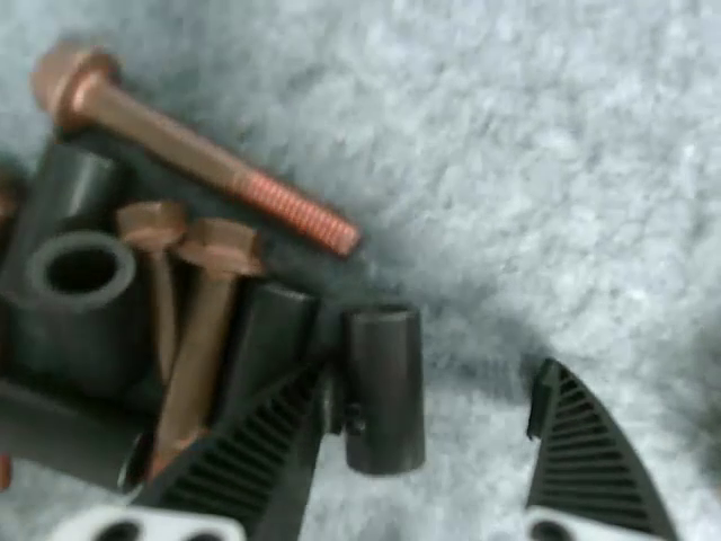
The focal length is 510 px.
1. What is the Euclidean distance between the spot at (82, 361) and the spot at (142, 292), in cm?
1.8
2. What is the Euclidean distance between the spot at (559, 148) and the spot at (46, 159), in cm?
11.0
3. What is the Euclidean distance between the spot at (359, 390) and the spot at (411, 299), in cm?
2.4
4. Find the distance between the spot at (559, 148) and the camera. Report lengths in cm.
11.5
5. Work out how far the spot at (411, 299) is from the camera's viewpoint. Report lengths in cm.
11.7
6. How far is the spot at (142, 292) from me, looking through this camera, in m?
0.106
